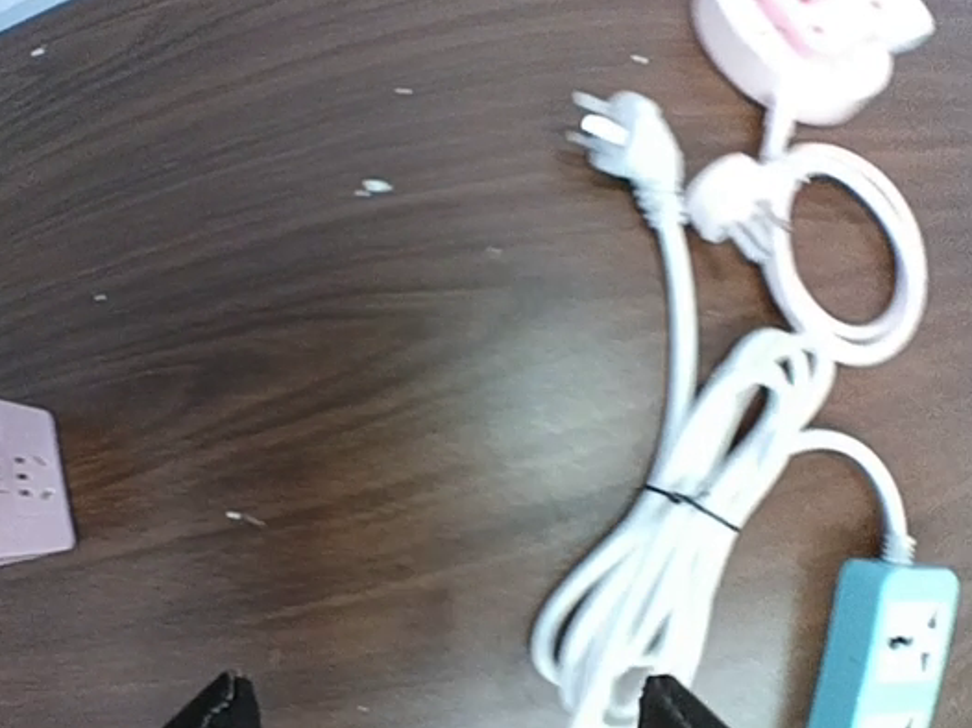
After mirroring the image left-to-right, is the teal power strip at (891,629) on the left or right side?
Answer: Left
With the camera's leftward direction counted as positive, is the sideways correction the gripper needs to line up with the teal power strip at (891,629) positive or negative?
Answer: Negative
